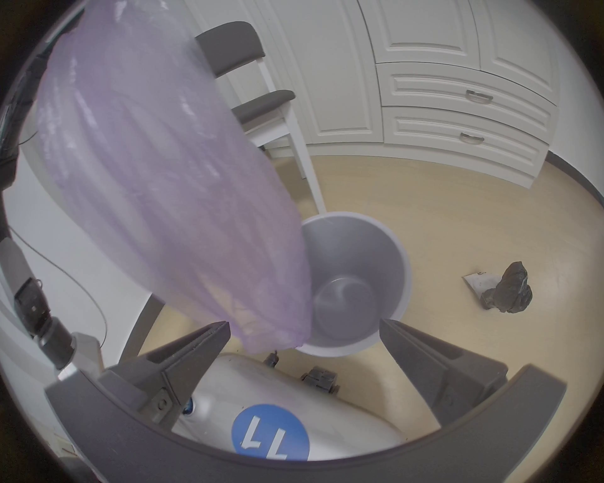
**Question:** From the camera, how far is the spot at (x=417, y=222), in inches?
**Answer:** About 18.8 inches from the camera.

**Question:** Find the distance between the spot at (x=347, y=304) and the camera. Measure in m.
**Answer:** Roughly 0.408 metres from the viewpoint.

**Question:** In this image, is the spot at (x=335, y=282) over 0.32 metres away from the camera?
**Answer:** yes

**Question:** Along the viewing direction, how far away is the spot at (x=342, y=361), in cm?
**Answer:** Maybe 33.8 centimetres.

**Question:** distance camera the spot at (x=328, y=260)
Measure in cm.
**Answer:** 38.8 centimetres, roughly.

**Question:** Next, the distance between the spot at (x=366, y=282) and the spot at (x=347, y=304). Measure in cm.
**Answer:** It comes to 7.8 centimetres.

